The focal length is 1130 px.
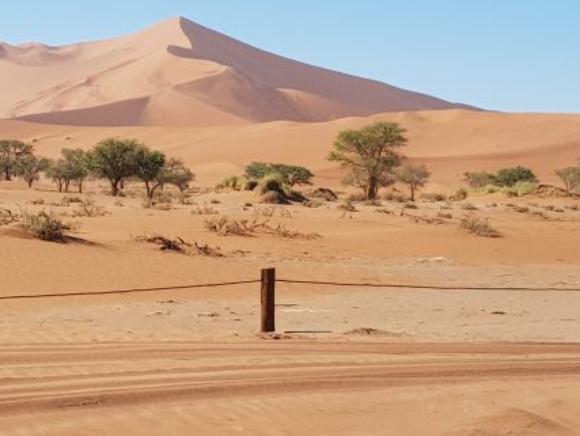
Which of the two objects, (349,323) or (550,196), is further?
(550,196)

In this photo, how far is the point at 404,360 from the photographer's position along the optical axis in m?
12.8

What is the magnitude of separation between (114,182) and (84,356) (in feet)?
138

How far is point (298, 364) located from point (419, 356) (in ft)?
5.82

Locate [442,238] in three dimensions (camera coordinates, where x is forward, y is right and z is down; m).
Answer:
(33.74, 4.50, 0.61)

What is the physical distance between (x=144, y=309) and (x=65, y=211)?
21.9 meters

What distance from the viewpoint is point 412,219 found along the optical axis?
40.5 meters

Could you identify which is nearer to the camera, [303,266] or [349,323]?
[349,323]

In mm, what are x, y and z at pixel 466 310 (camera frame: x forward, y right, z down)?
(19733, 3064, 1611)

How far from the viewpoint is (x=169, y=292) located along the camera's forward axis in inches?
834

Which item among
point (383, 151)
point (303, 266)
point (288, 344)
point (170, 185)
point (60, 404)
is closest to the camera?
point (60, 404)

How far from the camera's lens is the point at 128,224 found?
34.0 metres

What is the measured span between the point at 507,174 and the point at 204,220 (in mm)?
45622

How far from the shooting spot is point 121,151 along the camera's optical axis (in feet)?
174

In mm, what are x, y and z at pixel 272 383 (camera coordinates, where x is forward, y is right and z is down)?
(11009, -172, 1629)

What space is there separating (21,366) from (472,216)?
31.7 m

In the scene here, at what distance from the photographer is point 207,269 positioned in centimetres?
2471

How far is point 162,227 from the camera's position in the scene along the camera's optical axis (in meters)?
33.2

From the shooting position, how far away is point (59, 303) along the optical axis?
19222mm

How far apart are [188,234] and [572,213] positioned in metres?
21.7

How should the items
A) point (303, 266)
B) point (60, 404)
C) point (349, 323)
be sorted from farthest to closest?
point (303, 266)
point (349, 323)
point (60, 404)

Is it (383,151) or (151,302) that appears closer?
(151,302)

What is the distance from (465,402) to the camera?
10678mm
